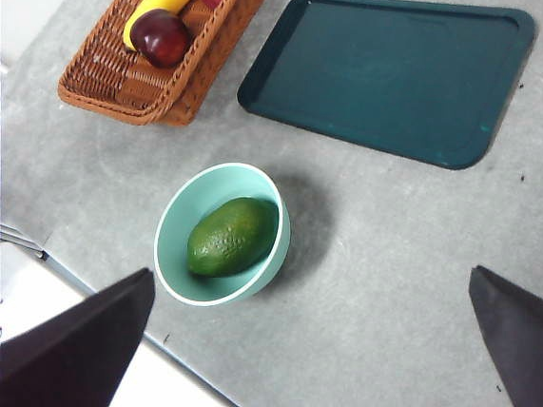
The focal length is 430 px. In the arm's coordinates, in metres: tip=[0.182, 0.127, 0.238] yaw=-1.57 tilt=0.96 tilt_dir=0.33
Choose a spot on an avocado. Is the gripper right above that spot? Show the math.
Avocado: pixel (231, 236)
Where the gripper would land: (442, 366)
Offset right in the picture ≈ -0.145 m
Offset up in the picture ≈ 0.096 m
Picture right, in the arm's axes = (cos(yaw), sin(yaw)) = (cos(-1.57), sin(-1.57)) = (0.001, -1.000)
Picture up, in the arm's axes = (-sin(yaw), cos(yaw)) = (1.000, 0.001)
Move = offset right × picture right + offset up × picture up = -0.145 × (0.001, -1.000) + 0.096 × (1.000, 0.001) = (0.096, 0.145) m
New position = tip + move = (0.182, 0.127) + (0.096, 0.145) = (0.278, 0.272) m
Length of the move = √(0.096² + 0.145²) = 0.174 m
Lined up (within 0.02 m)? 0.174 ≥ 0.02, so no
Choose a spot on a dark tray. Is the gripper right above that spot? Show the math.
Dark tray: pixel (391, 74)
Where the gripper would land: (442, 366)
Offset right in the picture ≈ -0.008 m
Offset up in the picture ≈ 0.254 m
Picture right, in the arm's axes = (cos(yaw), sin(yaw)) = (cos(-1.57), sin(-1.57)) = (0.001, -1.000)
Picture up, in the arm's axes = (-sin(yaw), cos(yaw)) = (1.000, 0.001)
Move = offset right × picture right + offset up × picture up = -0.008 × (0.001, -1.000) + 0.254 × (1.000, 0.001) = (0.254, 0.008) m
New position = tip + move = (0.182, 0.127) + (0.254, 0.008) = (0.436, 0.135) m
Length of the move = √(0.254² + 0.008²) = 0.254 m
Lined up (within 0.02 m)? 0.254 ≥ 0.02, so no
